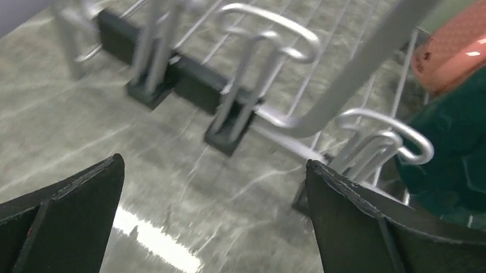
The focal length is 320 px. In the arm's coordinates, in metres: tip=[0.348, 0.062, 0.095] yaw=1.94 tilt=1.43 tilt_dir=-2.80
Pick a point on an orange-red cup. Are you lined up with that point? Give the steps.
Orange-red cup: at (455, 56)
Where the gripper would land, going straight down: (192, 213)
Offset right in the picture ≈ 0.168 m
Offset up in the picture ≈ 0.096 m
Picture right, in the arm's axes = (cos(yaw), sin(yaw)) = (cos(1.94), sin(1.94)) = (-0.361, 0.933)
Picture up, in the arm's axes = (-sin(yaw), cos(yaw)) = (-0.933, -0.361)
Move = offset right * picture right + offset up * picture up = 0.168 * (-0.361, 0.933) + 0.096 * (-0.933, -0.361) = (-0.150, 0.122) m
Goal = tip + move = (0.348, 0.062) + (-0.150, 0.122) = (0.198, 0.184) m
Distance to move = sqrt((-0.150)^2 + 0.122^2) = 0.193 m
Lined up (within 0.02 m)? 0.193 >= 0.02, so no
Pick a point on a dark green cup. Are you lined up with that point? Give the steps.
Dark green cup: at (447, 168)
Where the gripper would land, going straight down: (192, 213)
Offset right in the picture ≈ 0.147 m
Offset up in the picture ≈ 0.018 m
Picture right, in the arm's axes = (cos(yaw), sin(yaw)) = (cos(1.94), sin(1.94)) = (-0.361, 0.933)
Picture up, in the arm's axes = (-sin(yaw), cos(yaw)) = (-0.933, -0.361)
Move = offset right * picture right + offset up * picture up = 0.147 * (-0.361, 0.933) + 0.018 * (-0.933, -0.361) = (-0.070, 0.131) m
Goal = tip + move = (0.348, 0.062) + (-0.070, 0.131) = (0.278, 0.193) m
Distance to move = sqrt((-0.070)^2 + 0.131^2) = 0.149 m
Lined up (within 0.02 m)? 0.149 >= 0.02, so no
